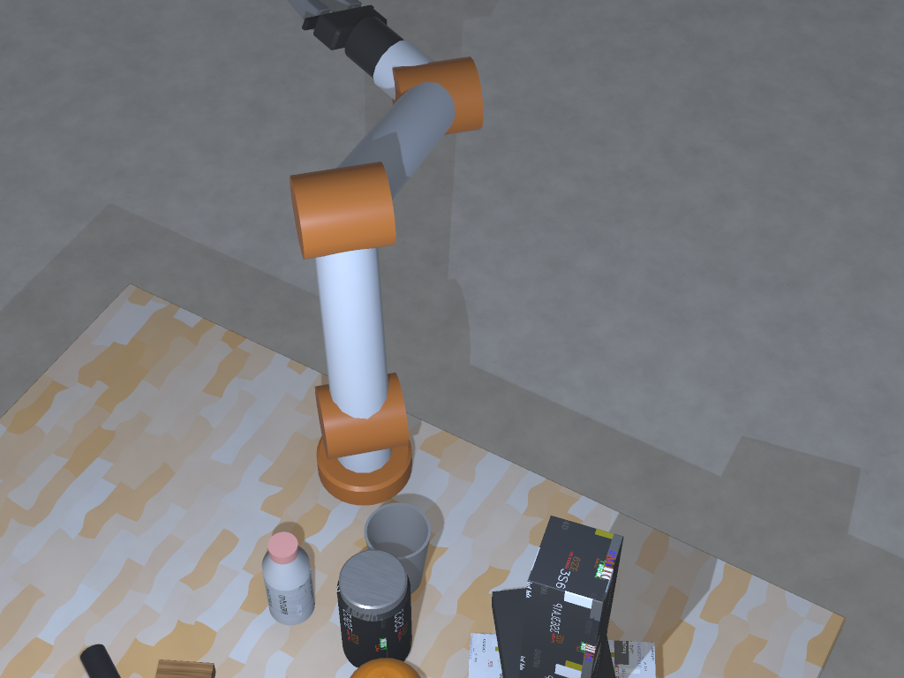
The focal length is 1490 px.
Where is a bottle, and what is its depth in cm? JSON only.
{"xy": [288, 580], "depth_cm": 150.1}
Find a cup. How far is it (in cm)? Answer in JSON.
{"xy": [401, 537], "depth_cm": 159.0}
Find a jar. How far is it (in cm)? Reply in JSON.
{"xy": [374, 607], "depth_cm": 143.1}
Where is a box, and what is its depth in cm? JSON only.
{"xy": [569, 601], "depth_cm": 128.4}
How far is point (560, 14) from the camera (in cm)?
322.0
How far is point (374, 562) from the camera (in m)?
1.46
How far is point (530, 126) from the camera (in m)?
2.99
